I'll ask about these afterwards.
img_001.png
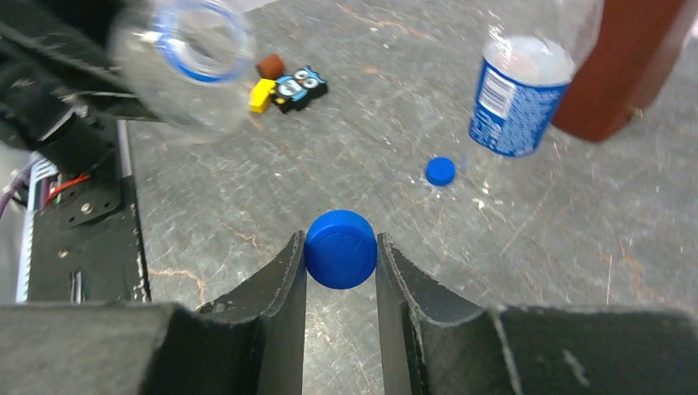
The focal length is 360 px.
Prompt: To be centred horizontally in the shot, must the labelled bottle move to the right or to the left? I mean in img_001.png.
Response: left

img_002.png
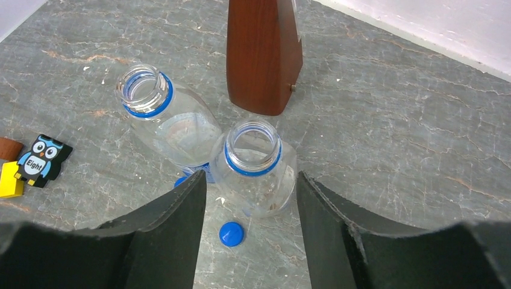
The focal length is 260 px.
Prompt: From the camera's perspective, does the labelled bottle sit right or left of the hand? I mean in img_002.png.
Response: left

